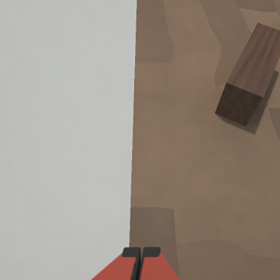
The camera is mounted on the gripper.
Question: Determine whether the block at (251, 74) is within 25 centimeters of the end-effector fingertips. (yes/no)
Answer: yes

